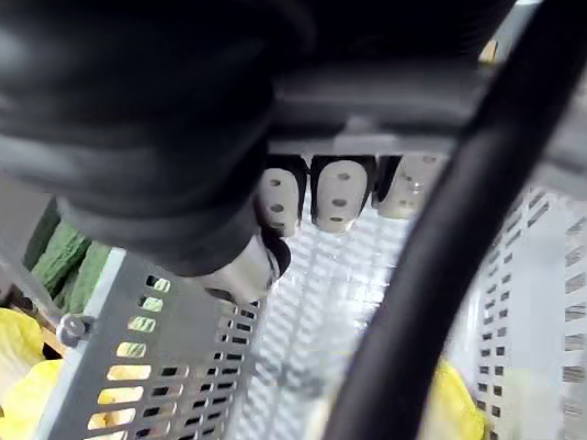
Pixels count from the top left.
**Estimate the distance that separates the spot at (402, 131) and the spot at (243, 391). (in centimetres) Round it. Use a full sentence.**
The distance of the spot at (402, 131) from the spot at (243, 391) is about 31 centimeters.

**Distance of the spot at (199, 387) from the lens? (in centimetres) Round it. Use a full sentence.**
The spot at (199, 387) sits 26 centimeters from the camera.

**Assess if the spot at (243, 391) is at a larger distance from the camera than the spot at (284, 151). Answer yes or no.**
Yes

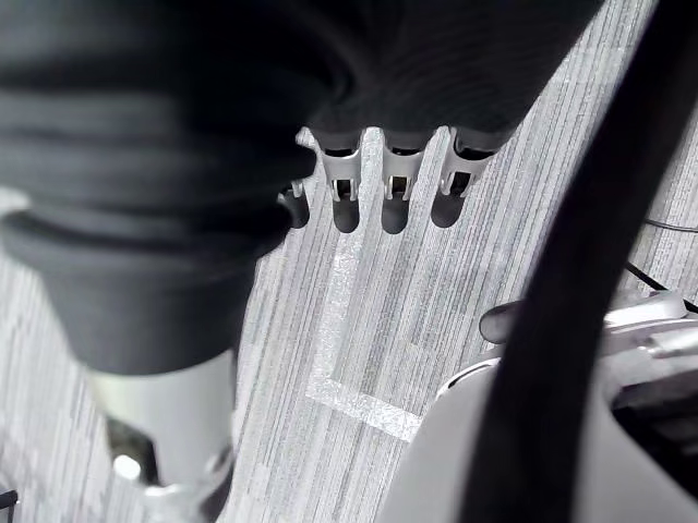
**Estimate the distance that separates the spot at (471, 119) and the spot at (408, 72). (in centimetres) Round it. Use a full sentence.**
The distance of the spot at (471, 119) from the spot at (408, 72) is about 3 centimeters.

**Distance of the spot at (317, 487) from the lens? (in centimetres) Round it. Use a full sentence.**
The spot at (317, 487) sits 68 centimeters from the camera.

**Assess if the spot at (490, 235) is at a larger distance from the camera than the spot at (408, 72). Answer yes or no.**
Yes

